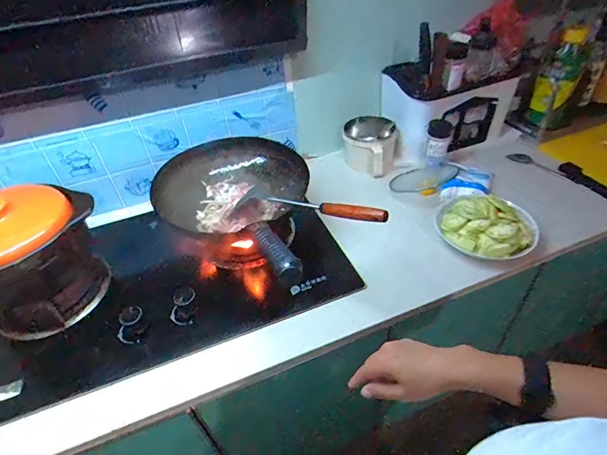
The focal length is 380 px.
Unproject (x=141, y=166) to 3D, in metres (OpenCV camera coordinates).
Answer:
(-0.382, -0.143, 0.884)

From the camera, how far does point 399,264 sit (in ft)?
2.47

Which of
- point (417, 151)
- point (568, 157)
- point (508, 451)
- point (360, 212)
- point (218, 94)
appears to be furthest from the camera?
point (568, 157)

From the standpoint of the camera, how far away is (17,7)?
66.6 cm

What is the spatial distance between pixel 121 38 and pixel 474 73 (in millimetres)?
854

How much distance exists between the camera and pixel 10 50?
69.9cm

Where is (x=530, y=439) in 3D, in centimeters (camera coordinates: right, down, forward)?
(15.6, 14.6, 25.9)

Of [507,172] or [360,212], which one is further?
[507,172]

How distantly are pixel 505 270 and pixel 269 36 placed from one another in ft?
2.19

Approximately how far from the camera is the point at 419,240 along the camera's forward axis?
0.77 m

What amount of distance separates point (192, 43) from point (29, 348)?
648mm

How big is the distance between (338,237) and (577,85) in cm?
81.6

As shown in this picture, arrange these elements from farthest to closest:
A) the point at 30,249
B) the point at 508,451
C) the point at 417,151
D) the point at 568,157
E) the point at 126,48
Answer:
the point at 568,157, the point at 417,151, the point at 126,48, the point at 30,249, the point at 508,451

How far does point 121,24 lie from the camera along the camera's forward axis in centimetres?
72.0

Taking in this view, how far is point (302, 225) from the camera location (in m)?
0.78

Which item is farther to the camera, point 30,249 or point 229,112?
point 229,112

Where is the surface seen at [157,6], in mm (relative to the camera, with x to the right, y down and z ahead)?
(-278, -421, 716)

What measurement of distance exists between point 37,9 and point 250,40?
0.39m

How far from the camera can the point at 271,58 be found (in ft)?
2.74

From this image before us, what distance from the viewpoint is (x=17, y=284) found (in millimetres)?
650

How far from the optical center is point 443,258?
2.420ft

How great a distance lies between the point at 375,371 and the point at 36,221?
0.63 m

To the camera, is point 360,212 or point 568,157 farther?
point 568,157
